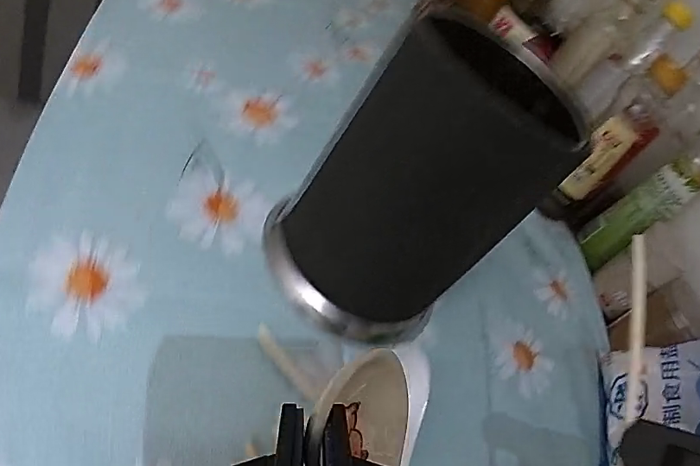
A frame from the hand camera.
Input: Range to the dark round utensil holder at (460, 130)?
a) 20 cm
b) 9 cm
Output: a
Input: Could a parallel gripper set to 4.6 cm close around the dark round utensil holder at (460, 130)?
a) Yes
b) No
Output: b
